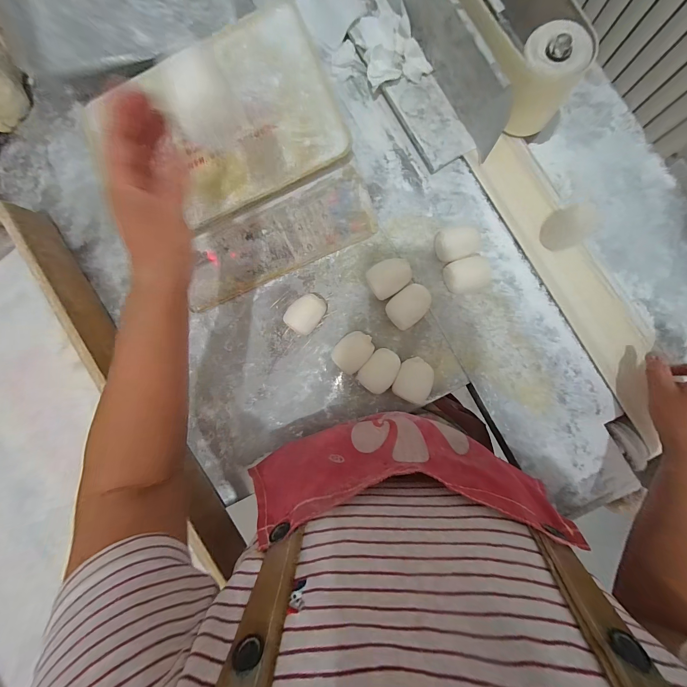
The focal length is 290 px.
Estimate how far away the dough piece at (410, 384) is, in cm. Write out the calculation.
Opposite edges: (423, 359), (405, 400)
True size ≈ 6.8 cm
Apparent size = √((423 - 405)² + (400 - 359)²) = 45 px
Distance = focal length × true size / apparent size = 290 × 6.8 / 45 = 43.8 cm
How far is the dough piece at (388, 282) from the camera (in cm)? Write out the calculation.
Opposite edges: (370, 288), (409, 263)
True size ≈ 7.1 cm
Apparent size = √((409 - 370)² + (288 - 263)²) = 46 px
Distance = focal length × true size / apparent size = 290 × 7.1 / 46 = 44.8 cm
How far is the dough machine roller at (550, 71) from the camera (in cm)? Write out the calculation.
Opposite edges: (580, 24), (504, 132)
True size ≈ 18.0 cm
Apparent size = √((580 - 504)² + (132 - 24)²) = 132 px
Distance = focal length × true size / apparent size = 290 × 18.0 / 132 = 39.5 cm
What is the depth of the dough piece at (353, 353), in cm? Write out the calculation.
Opposite edges: (369, 335), (338, 368)
True size ≈ 6.9 cm
Apparent size = √((369 - 338)² + (368 - 335)²) = 45 px
Distance = focal length × true size / apparent size = 290 × 6.9 / 45 = 44.5 cm
